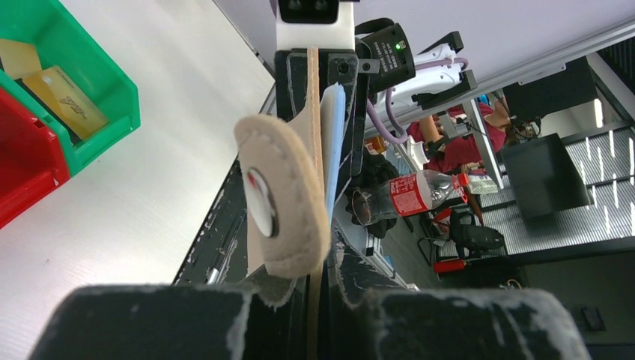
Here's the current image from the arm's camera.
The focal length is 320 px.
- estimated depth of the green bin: 42.6 centimeters
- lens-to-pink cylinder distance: not in frame
